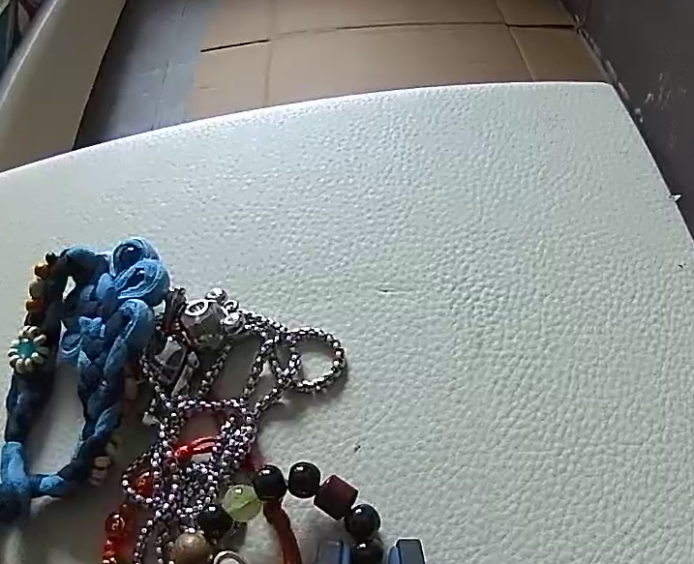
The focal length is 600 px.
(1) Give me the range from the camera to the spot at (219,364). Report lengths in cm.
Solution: 14.6
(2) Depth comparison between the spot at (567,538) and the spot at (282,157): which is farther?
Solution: spot at (282,157)
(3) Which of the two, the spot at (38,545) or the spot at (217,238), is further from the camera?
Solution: spot at (217,238)
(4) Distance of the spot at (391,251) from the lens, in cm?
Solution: 16.3
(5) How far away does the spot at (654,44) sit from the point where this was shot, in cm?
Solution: 73.1
